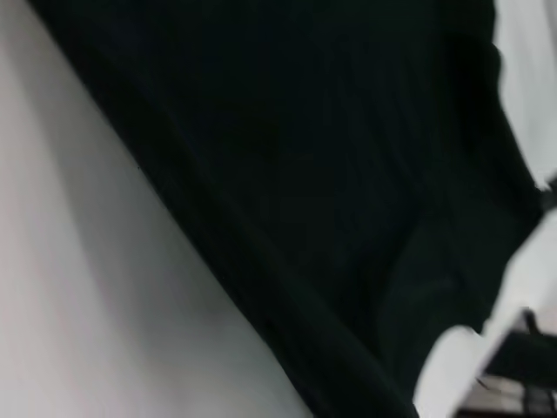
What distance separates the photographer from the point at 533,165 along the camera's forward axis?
1.975ft

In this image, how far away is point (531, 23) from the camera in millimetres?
693

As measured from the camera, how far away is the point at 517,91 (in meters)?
0.598

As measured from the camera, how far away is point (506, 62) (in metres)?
0.587

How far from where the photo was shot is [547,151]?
0.657 metres

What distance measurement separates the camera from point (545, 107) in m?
0.685

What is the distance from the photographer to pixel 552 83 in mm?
734

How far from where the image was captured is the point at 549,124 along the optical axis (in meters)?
0.686
